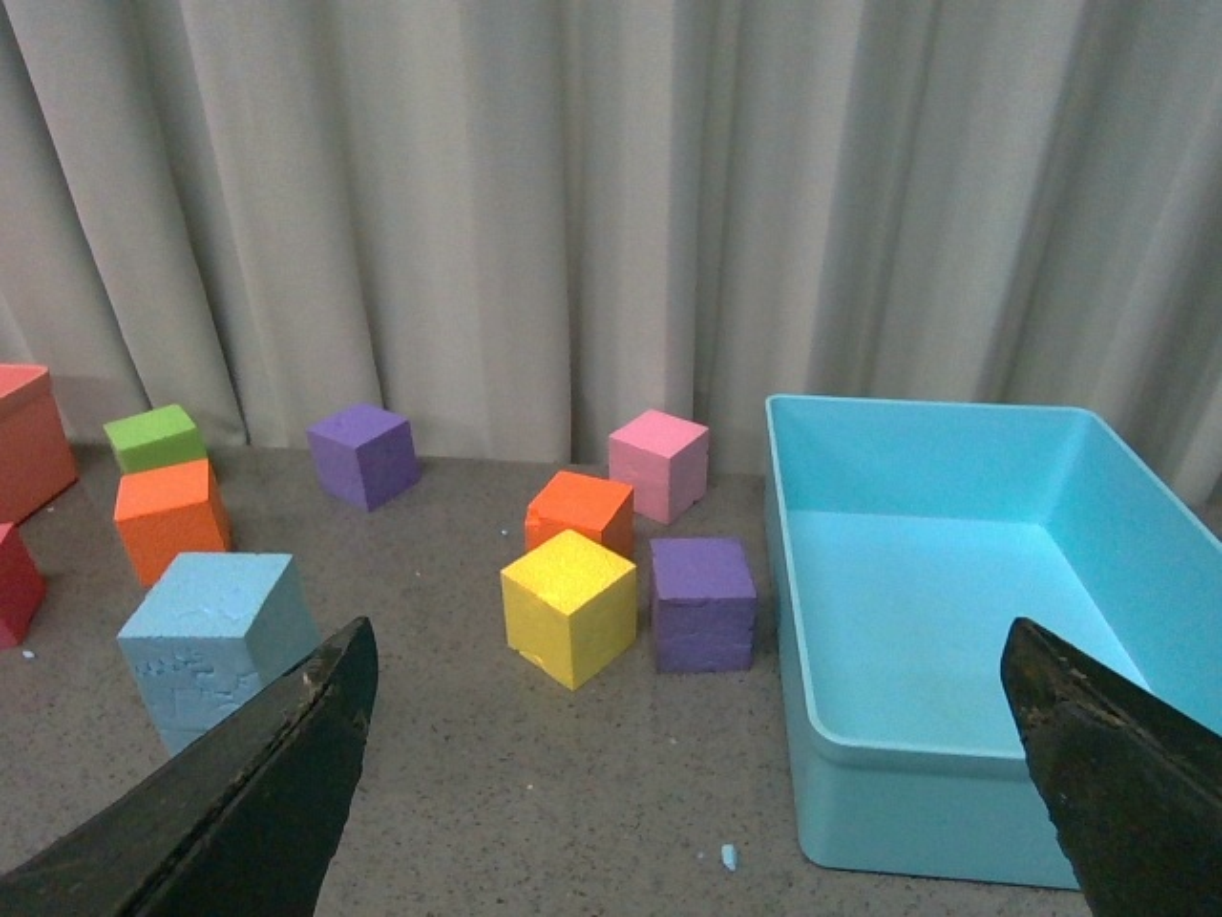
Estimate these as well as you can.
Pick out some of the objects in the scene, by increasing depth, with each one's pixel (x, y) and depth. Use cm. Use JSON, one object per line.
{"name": "light blue cube", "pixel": [216, 629], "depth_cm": 34.5}
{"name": "yellow cube", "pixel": [571, 602], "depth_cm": 43.2}
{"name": "purple cube", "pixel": [703, 600], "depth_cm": 43.6}
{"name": "pink cube", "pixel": [21, 583], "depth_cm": 50.6}
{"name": "orange cube", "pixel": [602, 511], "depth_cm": 51.0}
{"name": "orange cube", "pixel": [163, 512], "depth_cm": 52.0}
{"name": "pink cube", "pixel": [661, 455], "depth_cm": 58.4}
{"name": "light blue plastic bin", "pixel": [905, 541], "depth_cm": 58.6}
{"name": "purple cube", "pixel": [363, 455], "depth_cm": 60.1}
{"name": "green cube", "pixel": [163, 436], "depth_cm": 61.1}
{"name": "orange cube", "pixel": [37, 463], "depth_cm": 62.4}

